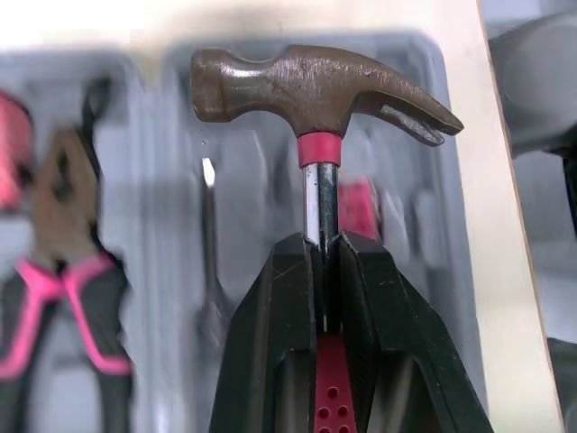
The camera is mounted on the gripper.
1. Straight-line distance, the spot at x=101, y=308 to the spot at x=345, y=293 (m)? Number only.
0.101
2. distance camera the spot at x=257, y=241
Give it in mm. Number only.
142
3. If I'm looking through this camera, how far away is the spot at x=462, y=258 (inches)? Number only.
5.5
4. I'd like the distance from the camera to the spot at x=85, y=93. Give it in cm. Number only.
15.0
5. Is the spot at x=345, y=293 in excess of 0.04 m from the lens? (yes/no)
Yes
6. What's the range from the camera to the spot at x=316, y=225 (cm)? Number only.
9.6
